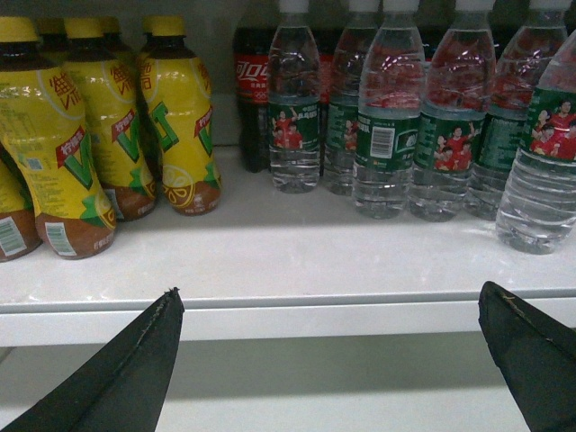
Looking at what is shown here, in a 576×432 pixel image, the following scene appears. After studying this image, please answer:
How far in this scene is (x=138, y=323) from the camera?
0.083 metres

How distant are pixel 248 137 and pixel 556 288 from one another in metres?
0.387

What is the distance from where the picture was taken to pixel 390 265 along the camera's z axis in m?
0.344

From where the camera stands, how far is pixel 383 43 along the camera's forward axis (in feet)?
1.106

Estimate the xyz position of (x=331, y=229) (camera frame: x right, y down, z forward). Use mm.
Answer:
(39, 5, 397)

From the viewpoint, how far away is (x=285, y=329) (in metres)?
0.304

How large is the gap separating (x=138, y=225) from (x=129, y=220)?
15 millimetres

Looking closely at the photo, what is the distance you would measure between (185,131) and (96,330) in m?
0.201

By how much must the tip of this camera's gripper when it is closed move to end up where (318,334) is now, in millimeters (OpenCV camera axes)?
(10, 70, 205)

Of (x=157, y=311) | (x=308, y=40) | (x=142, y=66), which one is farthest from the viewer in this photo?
(x=308, y=40)

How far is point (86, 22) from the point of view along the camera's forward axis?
0.320 metres

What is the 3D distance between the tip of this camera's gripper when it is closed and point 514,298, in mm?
47

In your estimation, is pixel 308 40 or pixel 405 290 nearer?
pixel 405 290

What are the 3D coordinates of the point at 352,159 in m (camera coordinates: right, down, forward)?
(0.067, -0.078, 0.432)

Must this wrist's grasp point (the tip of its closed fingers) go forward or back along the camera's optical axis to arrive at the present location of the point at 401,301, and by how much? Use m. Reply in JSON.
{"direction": "forward", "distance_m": 0.211}

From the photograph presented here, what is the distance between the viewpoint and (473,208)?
1.360 feet

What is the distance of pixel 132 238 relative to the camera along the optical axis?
0.380 m

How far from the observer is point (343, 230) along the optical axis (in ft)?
1.295

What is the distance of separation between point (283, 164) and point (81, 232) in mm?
235

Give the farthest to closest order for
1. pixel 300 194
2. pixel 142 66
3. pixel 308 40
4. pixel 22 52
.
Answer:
1. pixel 300 194
2. pixel 308 40
3. pixel 142 66
4. pixel 22 52

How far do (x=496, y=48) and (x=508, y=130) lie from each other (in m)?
0.083

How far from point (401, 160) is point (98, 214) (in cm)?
30.3

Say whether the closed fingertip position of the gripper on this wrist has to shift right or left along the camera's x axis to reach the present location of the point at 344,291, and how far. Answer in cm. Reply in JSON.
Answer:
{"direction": "right", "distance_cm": 3.3}

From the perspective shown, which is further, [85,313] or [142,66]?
[142,66]

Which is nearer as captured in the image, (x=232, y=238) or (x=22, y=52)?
(x=22, y=52)

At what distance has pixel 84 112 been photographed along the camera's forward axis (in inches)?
12.24

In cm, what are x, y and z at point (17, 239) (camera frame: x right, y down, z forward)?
(-26.3, 1.4, 33.9)
